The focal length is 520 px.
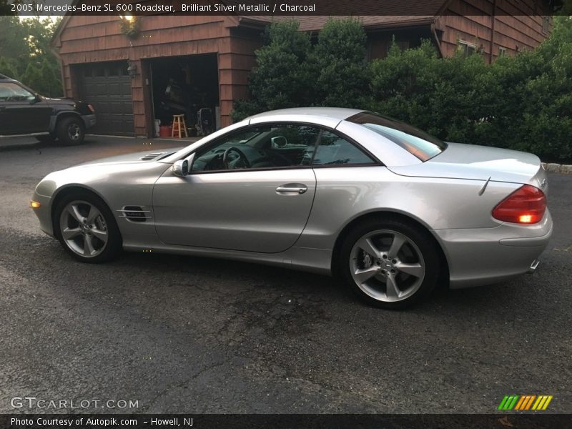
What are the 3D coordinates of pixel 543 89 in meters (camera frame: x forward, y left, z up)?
(8.99, -4.49, 2.19)

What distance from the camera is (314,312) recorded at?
3713mm

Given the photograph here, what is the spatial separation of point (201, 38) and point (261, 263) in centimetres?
1103

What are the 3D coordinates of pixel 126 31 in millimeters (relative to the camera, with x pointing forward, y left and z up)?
(15180, 4708, 5382)

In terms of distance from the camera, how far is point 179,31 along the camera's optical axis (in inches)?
558

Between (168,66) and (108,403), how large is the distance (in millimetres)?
15377

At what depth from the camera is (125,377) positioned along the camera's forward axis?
288 centimetres

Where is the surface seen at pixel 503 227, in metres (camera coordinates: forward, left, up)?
(3.36, -1.42, -0.09)

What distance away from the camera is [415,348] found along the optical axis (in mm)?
3162

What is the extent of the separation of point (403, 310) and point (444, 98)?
22.9ft

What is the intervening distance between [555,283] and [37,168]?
32.7 feet

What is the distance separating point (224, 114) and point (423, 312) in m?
10.7

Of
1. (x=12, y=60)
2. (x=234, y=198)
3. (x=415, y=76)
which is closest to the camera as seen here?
(x=234, y=198)

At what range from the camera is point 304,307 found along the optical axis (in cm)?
380

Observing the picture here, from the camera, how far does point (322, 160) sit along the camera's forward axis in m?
3.89

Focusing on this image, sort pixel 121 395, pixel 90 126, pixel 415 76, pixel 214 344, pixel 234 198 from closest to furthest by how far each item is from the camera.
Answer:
1. pixel 121 395
2. pixel 214 344
3. pixel 234 198
4. pixel 415 76
5. pixel 90 126

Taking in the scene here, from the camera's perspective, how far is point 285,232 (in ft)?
12.8

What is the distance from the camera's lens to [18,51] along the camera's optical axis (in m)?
42.7

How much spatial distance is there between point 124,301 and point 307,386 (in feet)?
5.91

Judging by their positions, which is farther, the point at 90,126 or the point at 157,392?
the point at 90,126

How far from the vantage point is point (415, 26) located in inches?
481

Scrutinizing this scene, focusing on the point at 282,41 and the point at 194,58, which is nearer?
the point at 282,41

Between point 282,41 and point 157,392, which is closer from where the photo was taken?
point 157,392
